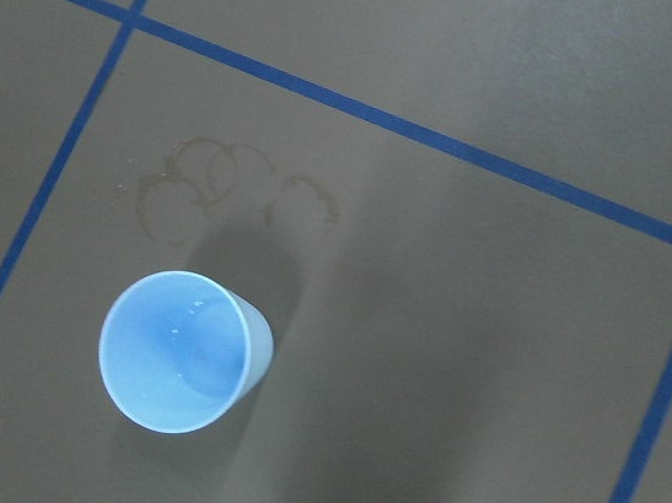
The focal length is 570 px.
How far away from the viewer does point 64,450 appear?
364 mm

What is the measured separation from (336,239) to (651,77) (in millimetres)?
212

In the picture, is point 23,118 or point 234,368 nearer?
point 234,368

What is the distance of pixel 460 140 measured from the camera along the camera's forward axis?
0.35 metres

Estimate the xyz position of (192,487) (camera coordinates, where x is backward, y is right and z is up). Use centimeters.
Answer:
(-34.9, -8.9, -14.6)

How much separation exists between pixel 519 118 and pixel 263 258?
180 mm

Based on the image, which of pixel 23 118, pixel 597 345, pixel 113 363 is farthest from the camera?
pixel 23 118

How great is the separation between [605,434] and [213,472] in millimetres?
231

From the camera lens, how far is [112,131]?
1.270 feet

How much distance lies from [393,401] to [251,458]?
0.309 feet

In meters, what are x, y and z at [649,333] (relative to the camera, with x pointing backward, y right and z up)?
(-0.321, 0.177, -0.046)

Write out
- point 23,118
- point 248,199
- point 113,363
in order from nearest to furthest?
point 113,363 → point 248,199 → point 23,118

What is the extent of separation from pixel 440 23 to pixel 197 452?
310 millimetres

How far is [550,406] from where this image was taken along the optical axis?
0.32 metres

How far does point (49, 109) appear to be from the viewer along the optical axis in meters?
0.40

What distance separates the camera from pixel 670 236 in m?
0.33

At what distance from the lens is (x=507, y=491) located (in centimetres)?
32.2

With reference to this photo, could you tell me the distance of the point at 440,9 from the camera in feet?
1.19

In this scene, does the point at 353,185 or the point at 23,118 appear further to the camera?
the point at 23,118

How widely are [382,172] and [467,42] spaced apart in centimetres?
9.8

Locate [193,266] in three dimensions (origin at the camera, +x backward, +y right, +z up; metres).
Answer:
(-0.367, -0.092, -0.010)

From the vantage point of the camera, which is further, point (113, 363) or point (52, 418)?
point (52, 418)

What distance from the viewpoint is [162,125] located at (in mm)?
382
